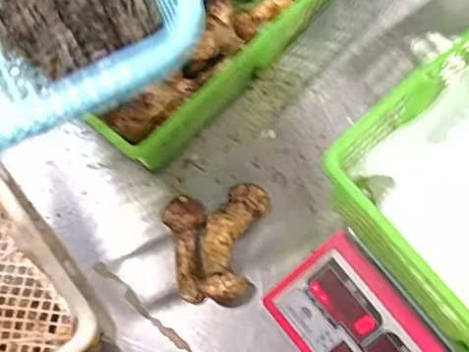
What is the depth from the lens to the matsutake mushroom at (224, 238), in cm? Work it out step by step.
Edge pixels: (248, 183), (217, 303)
Actual size across the view ≈ 12.0 cm
Size in the image = √((248 - 217)² + (303 - 183)²) = 124 px
Focal length ≈ 560 px
Depth = focal length × actual size / size in the image = 560 × 12.0 / 124 = 54.2 cm
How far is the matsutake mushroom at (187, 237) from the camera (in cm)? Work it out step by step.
Edge pixels: (184, 194), (184, 300)
Actual size across the view ≈ 10.4 cm
Size in the image = 300 - 194 = 106 px
Depth = focal length × actual size / size in the image = 560 × 10.4 / 106 = 54.9 cm
